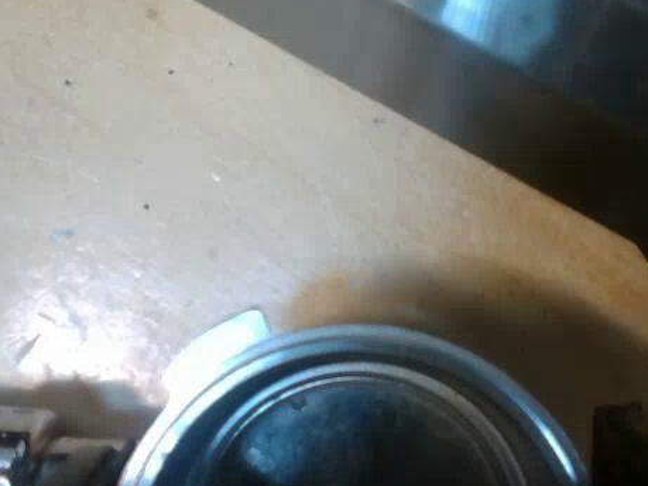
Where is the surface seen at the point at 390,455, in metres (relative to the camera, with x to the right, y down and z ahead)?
(0.010, 0.031, 0.125)

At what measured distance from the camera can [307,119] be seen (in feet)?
0.47

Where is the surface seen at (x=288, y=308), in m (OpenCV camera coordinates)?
(-0.006, 0.011, 0.142)

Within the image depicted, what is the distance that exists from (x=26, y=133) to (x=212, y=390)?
0.207ft

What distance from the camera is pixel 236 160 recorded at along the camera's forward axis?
143 mm

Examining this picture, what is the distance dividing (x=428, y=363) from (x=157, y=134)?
60 millimetres

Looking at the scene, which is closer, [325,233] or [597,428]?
[597,428]

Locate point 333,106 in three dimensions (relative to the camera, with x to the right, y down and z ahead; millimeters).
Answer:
(2, -22, 141)

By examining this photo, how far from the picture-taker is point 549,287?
0.449ft

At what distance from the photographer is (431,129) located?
0.14 meters

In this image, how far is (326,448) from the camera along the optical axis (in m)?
0.12

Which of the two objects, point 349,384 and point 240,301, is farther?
point 240,301

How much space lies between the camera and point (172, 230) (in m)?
0.14

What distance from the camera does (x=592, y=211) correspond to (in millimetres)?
133

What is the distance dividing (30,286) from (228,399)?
0.05 metres

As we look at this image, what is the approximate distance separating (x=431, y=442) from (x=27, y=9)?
96mm

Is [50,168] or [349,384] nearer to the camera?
[349,384]

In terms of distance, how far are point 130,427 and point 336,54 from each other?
7.0 centimetres

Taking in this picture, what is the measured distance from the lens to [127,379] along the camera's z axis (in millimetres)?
146

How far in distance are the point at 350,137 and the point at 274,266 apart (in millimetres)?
24

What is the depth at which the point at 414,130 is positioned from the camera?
14.0cm
